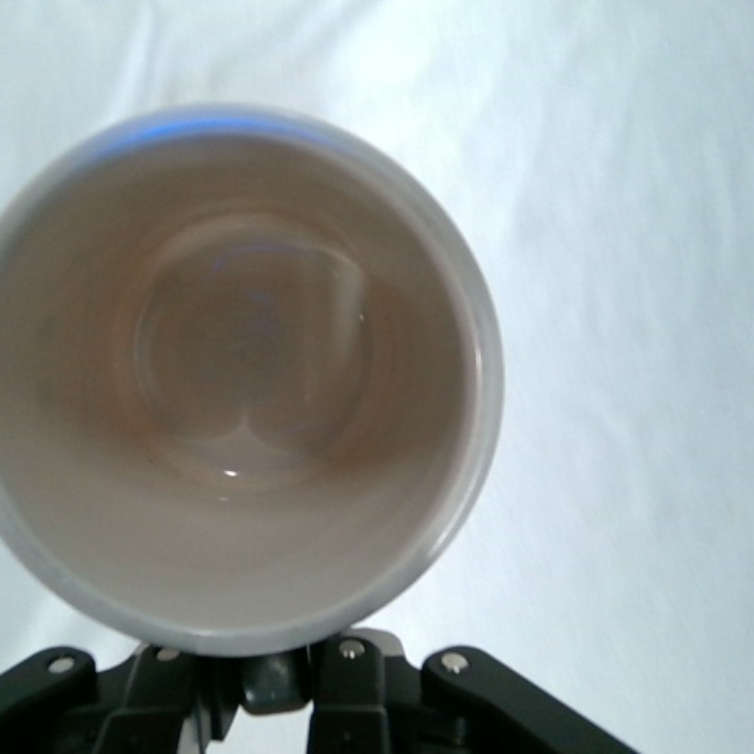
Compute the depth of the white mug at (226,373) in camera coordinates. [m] ~0.183 m
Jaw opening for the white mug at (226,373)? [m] ~0.114 m
